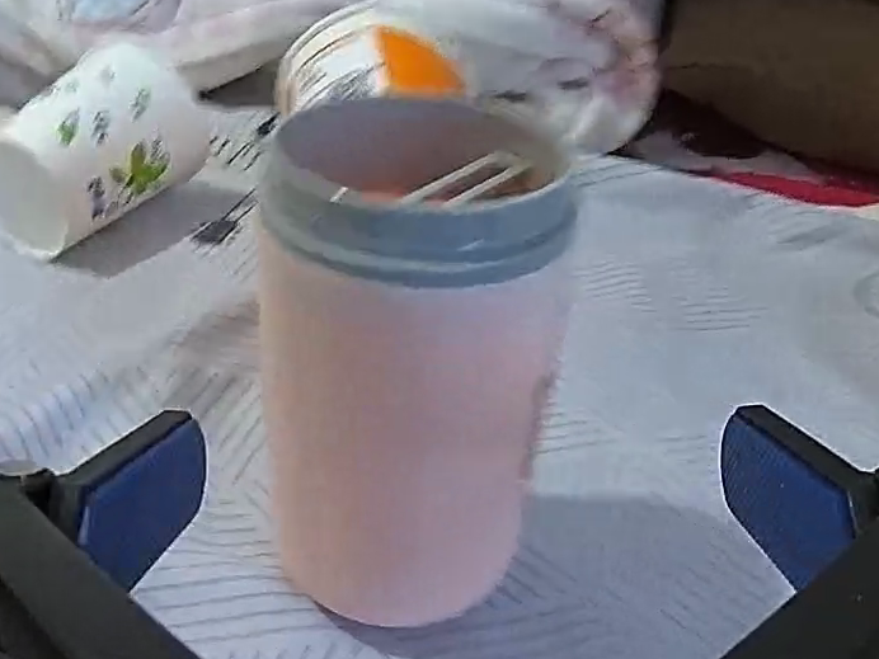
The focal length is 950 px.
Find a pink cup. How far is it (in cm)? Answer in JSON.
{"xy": [410, 323], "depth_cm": 16.4}
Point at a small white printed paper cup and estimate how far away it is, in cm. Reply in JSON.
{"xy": [114, 133], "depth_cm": 34.7}
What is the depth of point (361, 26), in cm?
36.3
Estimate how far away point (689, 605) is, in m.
0.22
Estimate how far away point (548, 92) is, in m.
0.45
